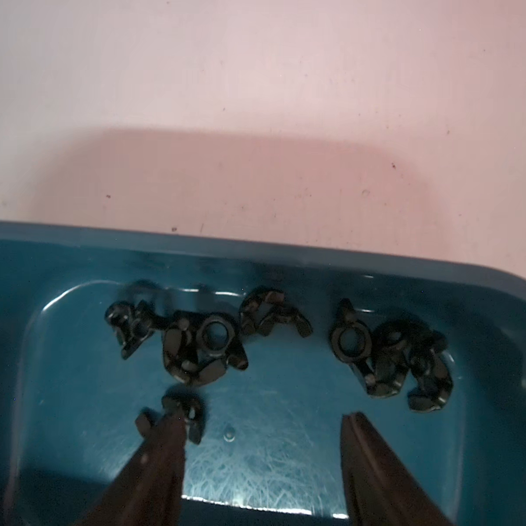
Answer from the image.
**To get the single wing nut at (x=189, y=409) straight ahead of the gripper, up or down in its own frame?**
Down.

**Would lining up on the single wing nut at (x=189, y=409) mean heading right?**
No.

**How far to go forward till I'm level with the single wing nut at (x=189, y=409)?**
About 40 millimetres.

